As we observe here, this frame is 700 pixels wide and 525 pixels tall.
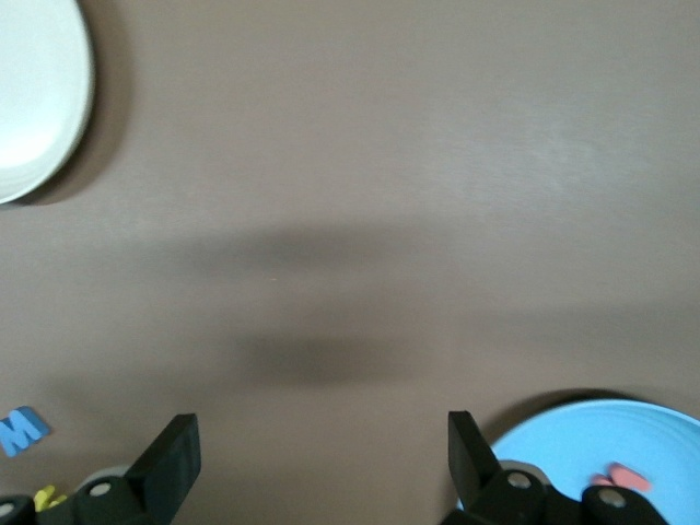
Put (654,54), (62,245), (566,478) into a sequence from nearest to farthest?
(654,54), (566,478), (62,245)

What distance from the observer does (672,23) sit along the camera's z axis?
0.830 ft

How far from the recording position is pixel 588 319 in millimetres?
283

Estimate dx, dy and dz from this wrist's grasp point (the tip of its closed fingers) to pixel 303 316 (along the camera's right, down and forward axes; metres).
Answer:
(-0.024, -0.022, 0.144)

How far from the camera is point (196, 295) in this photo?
315 mm

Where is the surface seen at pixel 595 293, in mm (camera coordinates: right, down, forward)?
(162, 20, 280)

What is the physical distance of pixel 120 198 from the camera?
0.312 metres

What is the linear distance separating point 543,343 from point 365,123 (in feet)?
0.632

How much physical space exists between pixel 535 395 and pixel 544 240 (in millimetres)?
109

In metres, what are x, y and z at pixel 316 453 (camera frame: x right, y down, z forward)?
(-0.027, 0.144, 0.321)

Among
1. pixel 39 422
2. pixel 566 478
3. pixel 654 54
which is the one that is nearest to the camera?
pixel 654 54

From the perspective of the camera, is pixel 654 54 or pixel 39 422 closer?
pixel 654 54

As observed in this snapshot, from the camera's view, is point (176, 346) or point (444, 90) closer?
point (444, 90)

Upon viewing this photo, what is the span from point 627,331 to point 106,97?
0.398 metres

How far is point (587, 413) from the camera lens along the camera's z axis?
0.284 metres

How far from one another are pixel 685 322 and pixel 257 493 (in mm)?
331

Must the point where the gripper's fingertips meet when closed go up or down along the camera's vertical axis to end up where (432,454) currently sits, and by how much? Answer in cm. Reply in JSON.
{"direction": "down", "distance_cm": 8.0}

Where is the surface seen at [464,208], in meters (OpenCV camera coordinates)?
(0.075, -0.037, 0.283)

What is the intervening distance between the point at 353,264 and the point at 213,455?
0.623 feet

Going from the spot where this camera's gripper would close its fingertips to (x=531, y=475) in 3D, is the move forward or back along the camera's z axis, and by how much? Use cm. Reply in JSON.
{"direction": "back", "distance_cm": 5.9}

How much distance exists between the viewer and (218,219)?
12.01 inches

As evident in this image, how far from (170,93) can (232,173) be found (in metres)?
0.071

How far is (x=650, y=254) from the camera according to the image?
27.2 cm

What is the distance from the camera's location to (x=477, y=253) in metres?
0.286

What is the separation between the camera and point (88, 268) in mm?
323

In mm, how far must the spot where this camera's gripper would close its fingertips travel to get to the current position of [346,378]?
148

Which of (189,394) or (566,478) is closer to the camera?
(566,478)
